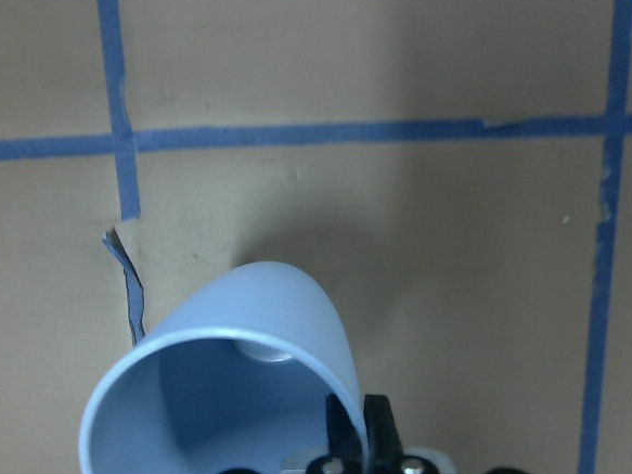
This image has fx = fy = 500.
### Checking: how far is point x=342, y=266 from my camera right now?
25.6 centimeters

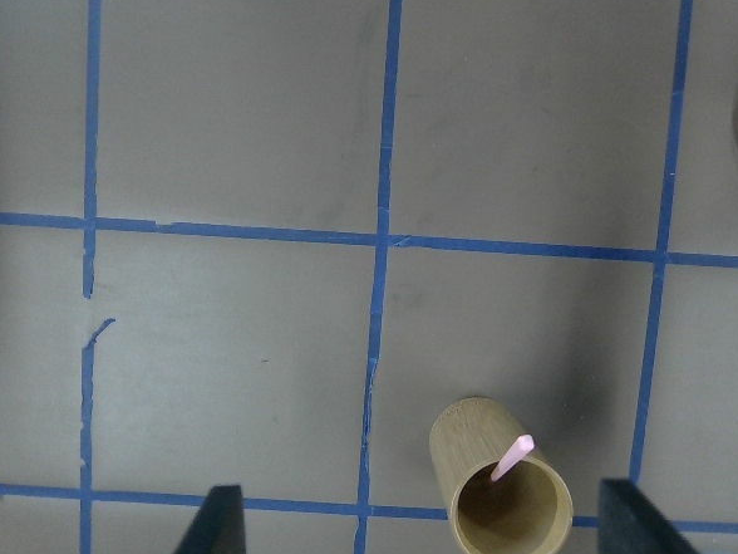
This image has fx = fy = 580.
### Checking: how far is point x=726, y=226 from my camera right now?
48.4 centimeters

